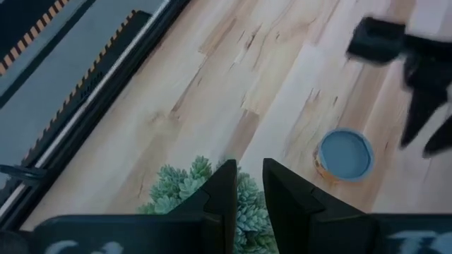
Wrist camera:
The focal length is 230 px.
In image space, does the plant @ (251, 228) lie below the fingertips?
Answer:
yes
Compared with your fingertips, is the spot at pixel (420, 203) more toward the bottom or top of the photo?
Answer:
bottom
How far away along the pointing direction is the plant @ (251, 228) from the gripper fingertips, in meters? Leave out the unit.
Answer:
0.051
